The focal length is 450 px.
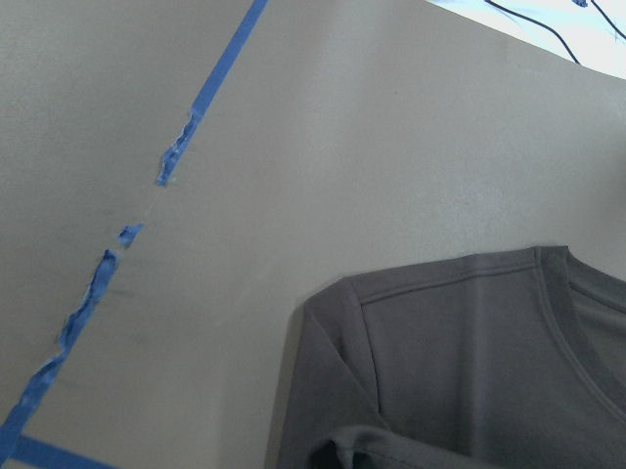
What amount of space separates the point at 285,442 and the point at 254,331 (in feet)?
0.19

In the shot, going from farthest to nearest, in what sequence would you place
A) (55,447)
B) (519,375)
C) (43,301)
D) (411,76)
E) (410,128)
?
(411,76) > (410,128) > (519,375) > (43,301) > (55,447)

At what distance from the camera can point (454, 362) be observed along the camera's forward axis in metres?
0.26

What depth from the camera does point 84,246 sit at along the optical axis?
0.24 meters

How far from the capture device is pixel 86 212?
0.826 ft

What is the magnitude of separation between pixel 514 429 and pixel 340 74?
25.8cm

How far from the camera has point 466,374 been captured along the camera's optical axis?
25.7 cm

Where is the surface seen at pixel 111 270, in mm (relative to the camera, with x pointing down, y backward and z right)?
(18, -241, -107)

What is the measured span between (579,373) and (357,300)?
0.14 meters

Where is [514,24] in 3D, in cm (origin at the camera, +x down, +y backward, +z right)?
(-27.2, -58.1, 25.7)

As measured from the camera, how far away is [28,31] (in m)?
0.29

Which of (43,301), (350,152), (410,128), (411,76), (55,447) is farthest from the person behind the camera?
(411,76)

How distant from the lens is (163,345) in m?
0.23

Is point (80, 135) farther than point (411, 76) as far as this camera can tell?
No

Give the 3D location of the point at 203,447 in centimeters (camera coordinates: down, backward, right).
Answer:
(10.0, -21.5, -5.2)

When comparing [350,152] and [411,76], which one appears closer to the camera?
[350,152]

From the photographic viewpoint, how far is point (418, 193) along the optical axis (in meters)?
0.31

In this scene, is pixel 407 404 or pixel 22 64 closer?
pixel 407 404

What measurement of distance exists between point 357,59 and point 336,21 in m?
0.04

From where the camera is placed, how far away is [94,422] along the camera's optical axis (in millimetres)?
210

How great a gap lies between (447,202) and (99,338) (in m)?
0.23

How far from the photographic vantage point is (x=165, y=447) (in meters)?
0.21

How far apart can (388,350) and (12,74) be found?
0.28m
